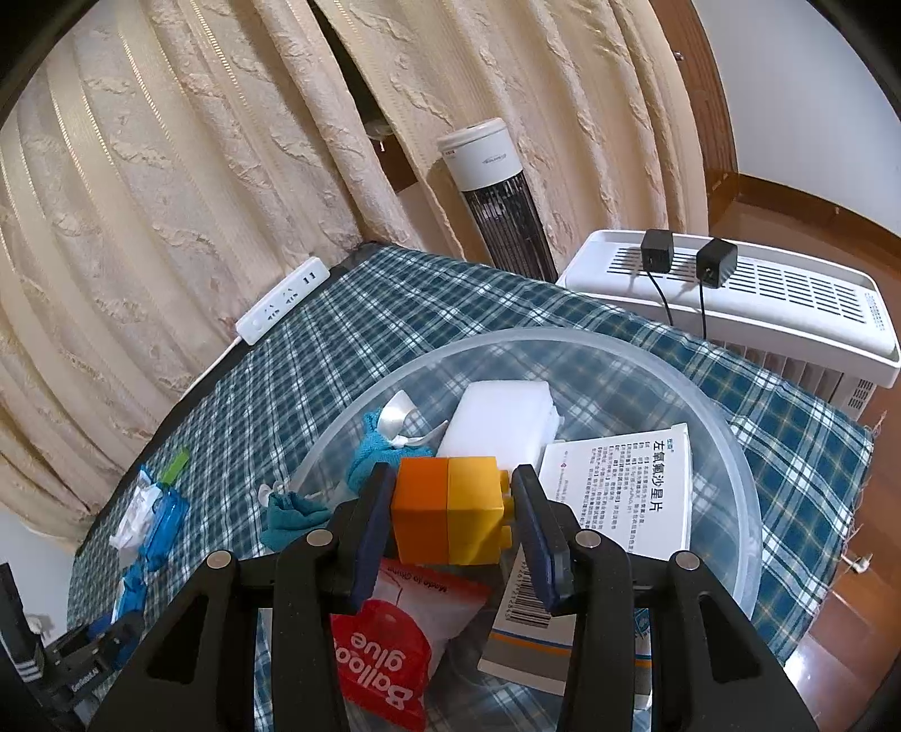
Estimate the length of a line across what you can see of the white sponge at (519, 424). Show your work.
Actual size ≈ 5.0 cm
Endpoints: (455, 410), (556, 433)
Size in the image = sqrt((556 - 455)^2 + (433 - 410)^2) = 104 px
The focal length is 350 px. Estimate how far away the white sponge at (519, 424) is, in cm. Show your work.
Distance from the camera = focal length * actual size / size in the image = 350 * 5.0 / 104 = 16.8 cm
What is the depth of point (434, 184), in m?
0.524
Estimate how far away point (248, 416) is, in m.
0.345
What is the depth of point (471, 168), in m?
0.465
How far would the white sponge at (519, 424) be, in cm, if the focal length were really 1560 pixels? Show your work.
Distance from the camera = focal length * actual size / size in the image = 1560 * 5.0 / 104 = 75.0 cm
